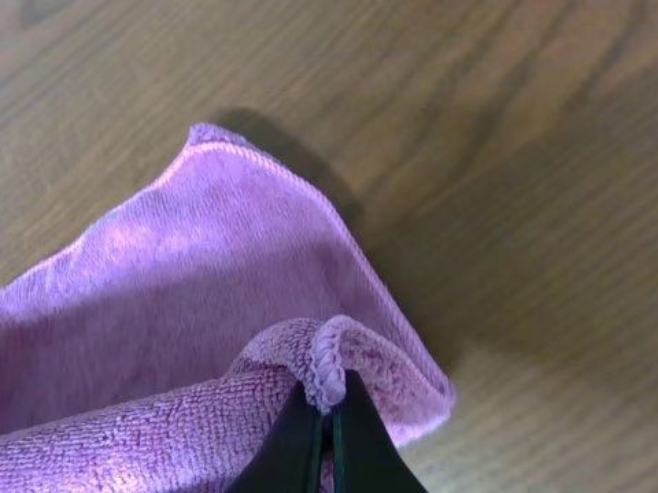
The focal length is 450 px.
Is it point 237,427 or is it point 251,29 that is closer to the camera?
point 237,427

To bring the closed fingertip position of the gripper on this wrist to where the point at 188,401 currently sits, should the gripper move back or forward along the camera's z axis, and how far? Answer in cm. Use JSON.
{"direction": "forward", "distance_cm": 4.0}

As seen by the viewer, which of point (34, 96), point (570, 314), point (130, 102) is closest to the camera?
point (570, 314)

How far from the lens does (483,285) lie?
162 millimetres

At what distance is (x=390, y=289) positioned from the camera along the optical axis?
173 mm

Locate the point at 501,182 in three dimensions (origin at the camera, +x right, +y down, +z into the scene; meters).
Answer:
(0.065, -0.024, 0.167)

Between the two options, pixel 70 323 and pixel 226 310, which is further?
pixel 70 323

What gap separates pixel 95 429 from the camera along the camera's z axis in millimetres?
133

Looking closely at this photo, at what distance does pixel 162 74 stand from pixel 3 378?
0.174m

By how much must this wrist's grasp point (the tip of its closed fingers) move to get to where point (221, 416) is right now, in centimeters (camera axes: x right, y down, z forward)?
(-3.1, 1.6, 3.6)

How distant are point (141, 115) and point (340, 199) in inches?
4.88

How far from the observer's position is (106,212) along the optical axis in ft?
0.723

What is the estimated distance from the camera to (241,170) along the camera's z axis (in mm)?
196

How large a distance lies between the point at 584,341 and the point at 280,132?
14.7 centimetres

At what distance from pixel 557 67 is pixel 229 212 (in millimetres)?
144

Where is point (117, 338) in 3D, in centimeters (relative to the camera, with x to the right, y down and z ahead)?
(-9.7, 4.2, 20.2)

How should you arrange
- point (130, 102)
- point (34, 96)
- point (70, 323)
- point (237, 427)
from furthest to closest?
1. point (34, 96)
2. point (130, 102)
3. point (70, 323)
4. point (237, 427)

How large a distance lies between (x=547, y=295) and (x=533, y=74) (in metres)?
0.085

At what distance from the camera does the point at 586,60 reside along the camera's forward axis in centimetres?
16.6

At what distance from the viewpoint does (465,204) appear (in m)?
0.170

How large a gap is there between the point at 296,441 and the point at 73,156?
0.773 ft

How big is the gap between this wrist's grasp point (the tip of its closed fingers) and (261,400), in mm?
40

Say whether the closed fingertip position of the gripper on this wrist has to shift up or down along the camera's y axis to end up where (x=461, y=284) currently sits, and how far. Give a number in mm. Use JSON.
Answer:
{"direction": "up", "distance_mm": 20}

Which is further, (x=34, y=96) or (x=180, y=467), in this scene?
(x=34, y=96)

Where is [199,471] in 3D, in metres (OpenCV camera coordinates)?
(-0.038, 0.066, 0.129)

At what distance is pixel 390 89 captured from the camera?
190 mm

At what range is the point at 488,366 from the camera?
15.6cm
